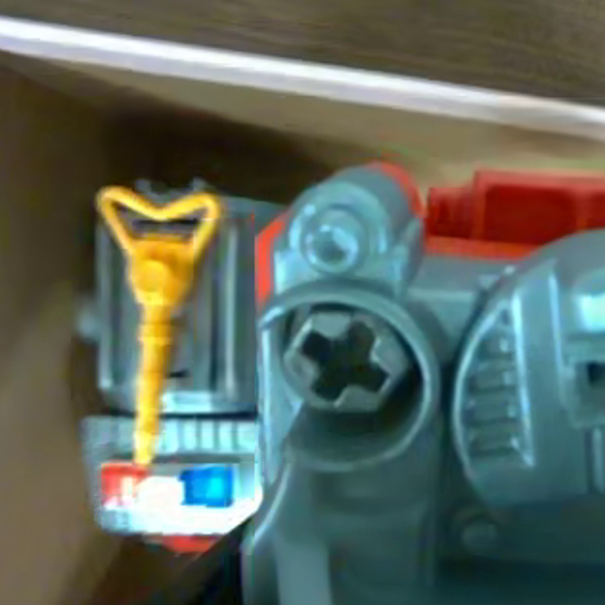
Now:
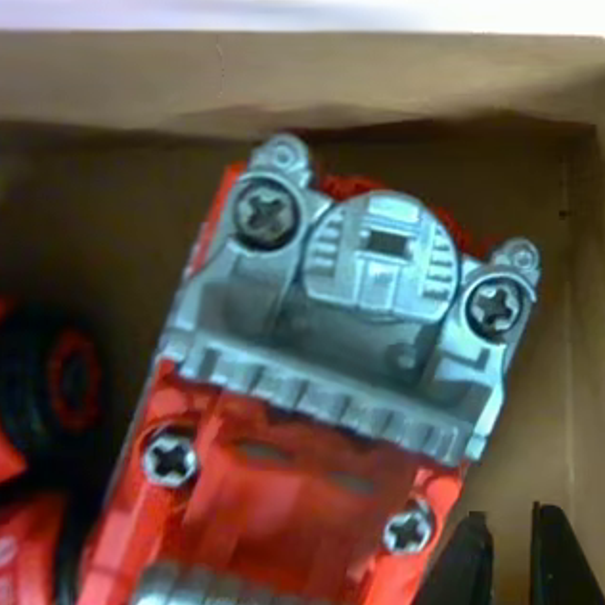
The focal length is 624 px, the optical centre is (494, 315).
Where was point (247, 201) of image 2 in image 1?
moved
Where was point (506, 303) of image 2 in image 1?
moved
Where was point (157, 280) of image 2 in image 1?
hidden
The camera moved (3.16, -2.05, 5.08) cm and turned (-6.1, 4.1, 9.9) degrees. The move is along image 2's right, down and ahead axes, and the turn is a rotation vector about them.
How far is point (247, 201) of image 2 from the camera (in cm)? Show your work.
Match in image 1: it moved, so can't triangulate
Estimated depth ≈ 9.9 cm
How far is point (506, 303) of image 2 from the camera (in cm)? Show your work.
Match in image 1: it moved, so can't triangulate
Estimated depth ≈ 10.8 cm
